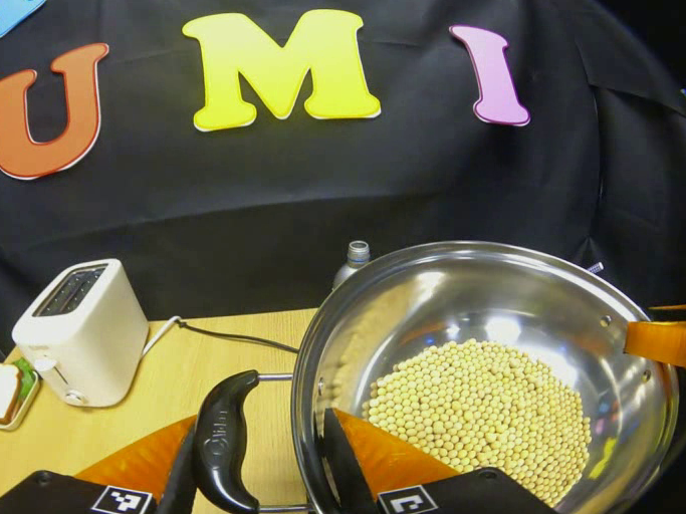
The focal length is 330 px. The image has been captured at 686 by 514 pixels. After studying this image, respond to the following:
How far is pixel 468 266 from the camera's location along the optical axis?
0.715 feet

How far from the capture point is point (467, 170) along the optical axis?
64.6cm

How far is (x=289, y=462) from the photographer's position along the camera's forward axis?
0.877ft

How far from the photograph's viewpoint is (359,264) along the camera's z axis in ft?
1.218

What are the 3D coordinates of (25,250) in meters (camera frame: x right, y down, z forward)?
(-0.642, -0.035, 0.419)

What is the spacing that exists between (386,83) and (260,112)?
254mm

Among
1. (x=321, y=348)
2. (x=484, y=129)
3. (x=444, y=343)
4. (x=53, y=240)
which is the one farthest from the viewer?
(x=484, y=129)

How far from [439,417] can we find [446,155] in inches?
23.97

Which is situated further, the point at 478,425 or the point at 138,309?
the point at 138,309

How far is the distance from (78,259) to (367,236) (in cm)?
60.2

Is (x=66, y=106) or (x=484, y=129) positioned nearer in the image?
(x=66, y=106)

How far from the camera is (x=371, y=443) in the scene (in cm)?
10.1

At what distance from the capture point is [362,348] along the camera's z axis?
0.184m

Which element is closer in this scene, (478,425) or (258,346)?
(478,425)

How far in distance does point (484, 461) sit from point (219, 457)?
14.1 centimetres

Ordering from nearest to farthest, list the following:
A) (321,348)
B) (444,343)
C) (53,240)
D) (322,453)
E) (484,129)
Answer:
1. (322,453)
2. (321,348)
3. (444,343)
4. (53,240)
5. (484,129)

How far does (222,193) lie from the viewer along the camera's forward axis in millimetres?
543

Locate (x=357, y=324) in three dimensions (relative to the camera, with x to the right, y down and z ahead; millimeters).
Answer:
(9, 43, 179)

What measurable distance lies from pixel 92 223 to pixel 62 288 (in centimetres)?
21.4

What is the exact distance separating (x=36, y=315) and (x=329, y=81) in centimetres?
63.4

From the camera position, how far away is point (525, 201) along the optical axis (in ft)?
2.231

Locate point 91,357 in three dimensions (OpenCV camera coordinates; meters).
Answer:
(-0.289, 0.133, 0.273)

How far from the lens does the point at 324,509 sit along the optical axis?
0.073 metres
